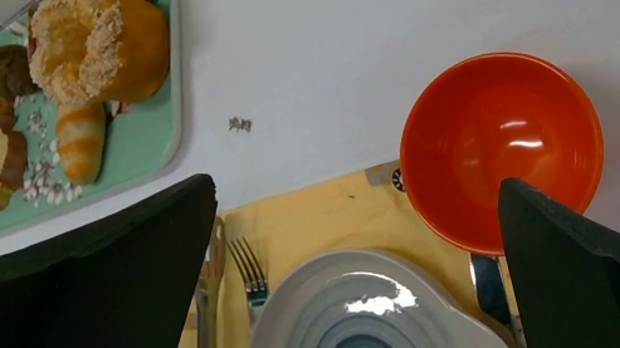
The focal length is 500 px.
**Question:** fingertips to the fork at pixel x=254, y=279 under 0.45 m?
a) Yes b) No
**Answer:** a

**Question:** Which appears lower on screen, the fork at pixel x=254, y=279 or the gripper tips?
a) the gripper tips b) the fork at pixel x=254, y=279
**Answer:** b

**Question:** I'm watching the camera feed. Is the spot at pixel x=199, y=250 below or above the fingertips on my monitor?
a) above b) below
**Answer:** b

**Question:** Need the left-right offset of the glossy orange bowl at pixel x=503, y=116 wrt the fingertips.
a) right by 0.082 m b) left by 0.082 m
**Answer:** a

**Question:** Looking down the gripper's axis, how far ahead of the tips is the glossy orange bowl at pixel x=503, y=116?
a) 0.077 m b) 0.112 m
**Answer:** b

